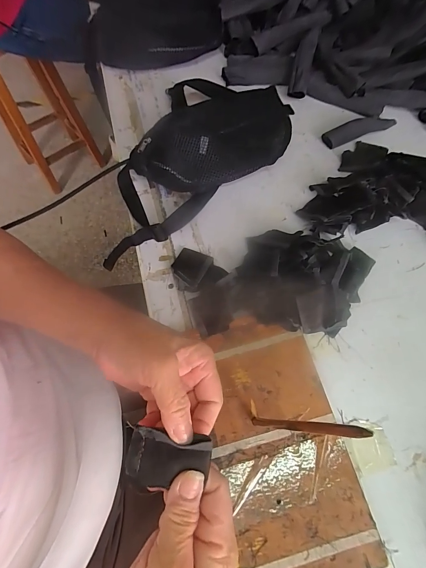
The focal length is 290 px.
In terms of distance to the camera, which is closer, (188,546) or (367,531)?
(188,546)

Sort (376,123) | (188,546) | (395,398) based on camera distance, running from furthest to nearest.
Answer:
(376,123)
(395,398)
(188,546)

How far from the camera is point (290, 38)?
1.897 ft

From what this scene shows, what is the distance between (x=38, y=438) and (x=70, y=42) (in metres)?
0.979

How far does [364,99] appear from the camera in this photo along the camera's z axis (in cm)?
54.4

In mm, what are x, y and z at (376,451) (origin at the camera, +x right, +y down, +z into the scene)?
(185, 190, 327)

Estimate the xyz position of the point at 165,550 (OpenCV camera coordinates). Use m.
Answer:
(-0.028, 0.155, 0.169)

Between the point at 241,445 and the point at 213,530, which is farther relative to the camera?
the point at 241,445

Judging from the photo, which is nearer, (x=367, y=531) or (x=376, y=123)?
(x=367, y=531)

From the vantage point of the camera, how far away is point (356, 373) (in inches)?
14.20

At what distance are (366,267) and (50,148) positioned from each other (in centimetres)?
180.6

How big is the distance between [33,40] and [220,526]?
113.3 centimetres

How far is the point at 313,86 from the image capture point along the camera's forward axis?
0.548 meters

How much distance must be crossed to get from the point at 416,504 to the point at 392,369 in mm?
139

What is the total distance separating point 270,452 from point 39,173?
5.634 ft

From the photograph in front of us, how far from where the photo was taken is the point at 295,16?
576mm

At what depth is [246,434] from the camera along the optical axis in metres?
0.320

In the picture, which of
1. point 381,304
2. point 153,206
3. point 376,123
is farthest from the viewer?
point 376,123

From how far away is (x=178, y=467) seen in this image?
19.0 cm

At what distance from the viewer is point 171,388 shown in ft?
0.605

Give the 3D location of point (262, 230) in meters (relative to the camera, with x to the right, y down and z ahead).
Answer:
(0.076, -0.081, 0.438)

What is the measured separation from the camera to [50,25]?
784 millimetres

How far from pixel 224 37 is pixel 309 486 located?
0.798 m
